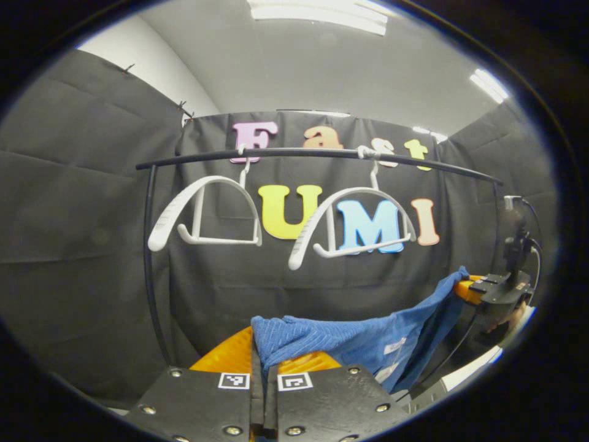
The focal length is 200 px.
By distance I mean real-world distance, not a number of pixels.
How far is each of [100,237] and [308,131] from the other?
50.46 inches

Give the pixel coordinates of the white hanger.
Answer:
(350, 230)

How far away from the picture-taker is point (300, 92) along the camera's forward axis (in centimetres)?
209.0

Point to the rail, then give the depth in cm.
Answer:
[313,153], 32.8 cm

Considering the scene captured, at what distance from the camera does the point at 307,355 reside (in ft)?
0.292

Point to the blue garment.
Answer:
(362, 337)

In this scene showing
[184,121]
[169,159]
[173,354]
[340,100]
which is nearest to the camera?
[169,159]

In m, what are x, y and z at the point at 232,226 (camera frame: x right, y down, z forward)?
(-0.313, 0.034, 0.963)

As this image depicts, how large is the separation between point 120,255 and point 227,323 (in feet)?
2.076

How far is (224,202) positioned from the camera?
3.239 ft

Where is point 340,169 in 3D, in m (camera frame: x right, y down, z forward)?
(0.267, -0.331, 1.064)

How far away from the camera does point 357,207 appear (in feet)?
3.259

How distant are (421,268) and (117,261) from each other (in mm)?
1489

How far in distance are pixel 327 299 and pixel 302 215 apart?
0.493 metres

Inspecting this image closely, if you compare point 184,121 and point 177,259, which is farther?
point 184,121

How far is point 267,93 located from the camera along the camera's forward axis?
2.141m

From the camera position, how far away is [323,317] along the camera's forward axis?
0.828m

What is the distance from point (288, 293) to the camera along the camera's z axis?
0.860m

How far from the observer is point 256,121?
110.4 cm

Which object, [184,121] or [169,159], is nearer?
[169,159]
